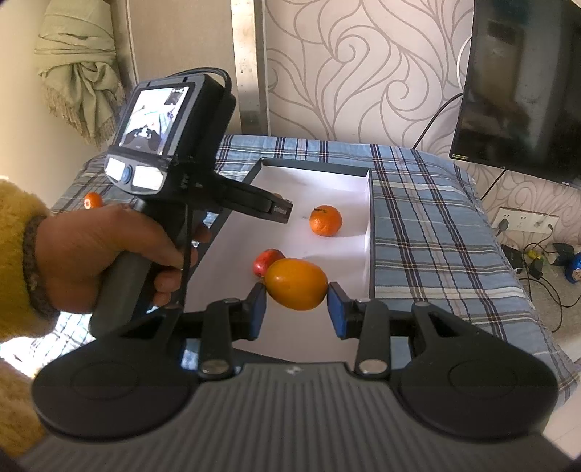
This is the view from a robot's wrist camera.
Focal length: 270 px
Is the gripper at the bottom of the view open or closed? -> It looks open.
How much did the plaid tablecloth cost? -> The photo can't tell me what the tablecloth cost.
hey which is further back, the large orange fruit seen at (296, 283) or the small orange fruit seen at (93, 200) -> small orange fruit
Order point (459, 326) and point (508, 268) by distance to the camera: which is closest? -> point (459, 326)
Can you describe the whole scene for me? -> A table with a dark plaid cloth holds a white tray with a dark rim, and there are a few round orange and red fruits in and around it. A hand on the left holds a black handheld device over the tray, while black gripper fingers reach in from the bottom. Behind the table are a wall with a swirling pattern, a dark screen and a power outlet with cables.
